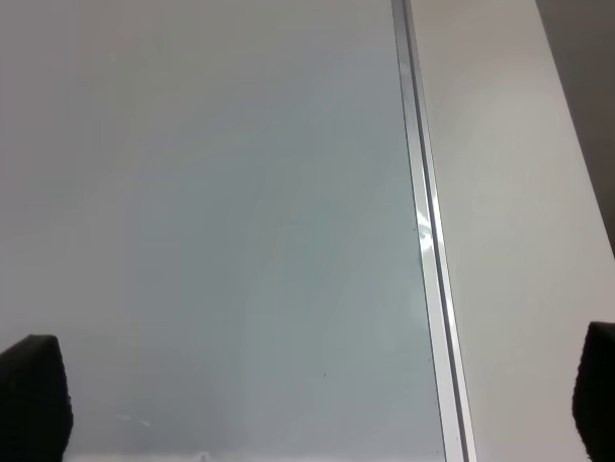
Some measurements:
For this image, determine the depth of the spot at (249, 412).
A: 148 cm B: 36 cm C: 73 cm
B

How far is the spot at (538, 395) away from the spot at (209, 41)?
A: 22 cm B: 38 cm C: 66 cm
B

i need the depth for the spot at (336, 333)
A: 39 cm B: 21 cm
A

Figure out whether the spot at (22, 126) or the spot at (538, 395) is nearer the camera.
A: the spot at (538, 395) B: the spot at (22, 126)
A

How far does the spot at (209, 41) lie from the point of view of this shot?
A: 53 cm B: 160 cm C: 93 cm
A

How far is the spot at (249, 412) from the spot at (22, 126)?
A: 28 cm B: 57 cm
A

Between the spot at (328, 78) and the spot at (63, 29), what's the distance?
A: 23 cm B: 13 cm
A

